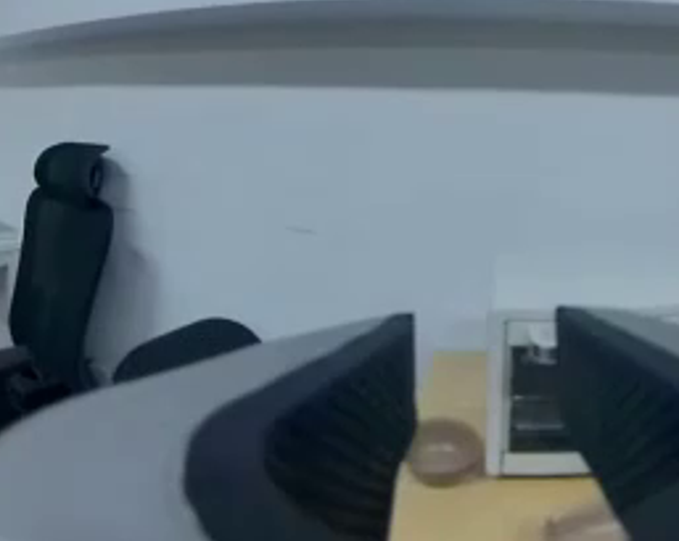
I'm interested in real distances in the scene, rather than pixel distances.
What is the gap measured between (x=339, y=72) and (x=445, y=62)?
0.250 m

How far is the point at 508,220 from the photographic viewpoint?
80.3cm

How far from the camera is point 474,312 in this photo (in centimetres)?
89.4

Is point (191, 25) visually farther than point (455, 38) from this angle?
Yes

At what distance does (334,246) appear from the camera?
0.981 metres

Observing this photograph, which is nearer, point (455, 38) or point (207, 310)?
point (455, 38)

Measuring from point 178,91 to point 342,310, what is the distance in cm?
71.0

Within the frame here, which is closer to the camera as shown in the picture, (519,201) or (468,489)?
(468,489)

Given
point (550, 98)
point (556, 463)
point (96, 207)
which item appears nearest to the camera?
point (556, 463)

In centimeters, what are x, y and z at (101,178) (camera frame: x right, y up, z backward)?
(-74.6, 23.4, -121.9)

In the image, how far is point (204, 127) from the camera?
39.85 inches

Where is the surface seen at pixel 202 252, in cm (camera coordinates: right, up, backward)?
(-36.9, 3.8, -113.1)

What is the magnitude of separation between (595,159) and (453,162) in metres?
0.312

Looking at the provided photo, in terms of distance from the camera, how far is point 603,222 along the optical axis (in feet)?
2.380

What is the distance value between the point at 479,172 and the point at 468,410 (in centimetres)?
47.2

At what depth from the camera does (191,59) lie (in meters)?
0.972

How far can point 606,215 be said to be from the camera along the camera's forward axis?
0.718 meters

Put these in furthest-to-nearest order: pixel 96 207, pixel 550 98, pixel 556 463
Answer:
pixel 96 207 → pixel 550 98 → pixel 556 463

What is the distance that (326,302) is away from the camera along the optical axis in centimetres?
103.5

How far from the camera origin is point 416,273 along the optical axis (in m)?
0.921

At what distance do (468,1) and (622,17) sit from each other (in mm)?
325

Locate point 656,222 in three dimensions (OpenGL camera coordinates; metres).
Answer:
(0.659, 0.055, -0.681)

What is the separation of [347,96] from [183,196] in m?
0.533
